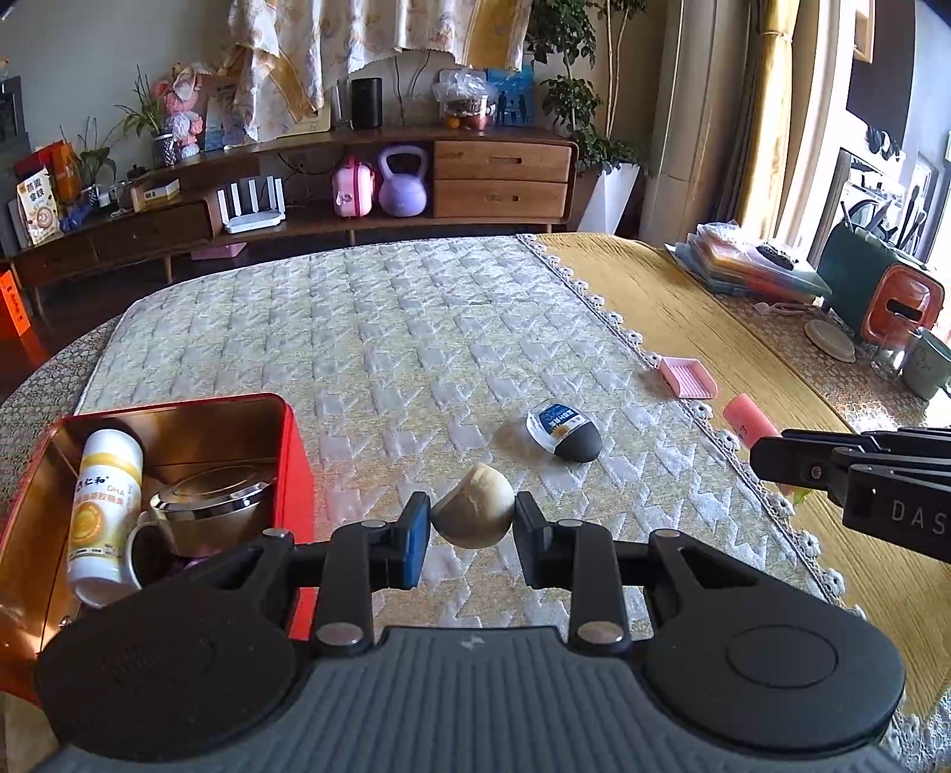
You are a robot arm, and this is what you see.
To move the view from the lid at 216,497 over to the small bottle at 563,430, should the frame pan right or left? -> Right
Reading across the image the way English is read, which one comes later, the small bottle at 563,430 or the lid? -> The small bottle
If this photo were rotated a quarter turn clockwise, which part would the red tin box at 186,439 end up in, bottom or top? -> Top
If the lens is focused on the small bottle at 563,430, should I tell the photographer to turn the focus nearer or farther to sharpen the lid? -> Nearer
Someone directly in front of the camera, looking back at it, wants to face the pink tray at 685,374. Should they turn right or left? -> Left
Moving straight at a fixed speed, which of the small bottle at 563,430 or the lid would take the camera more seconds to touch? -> The small bottle
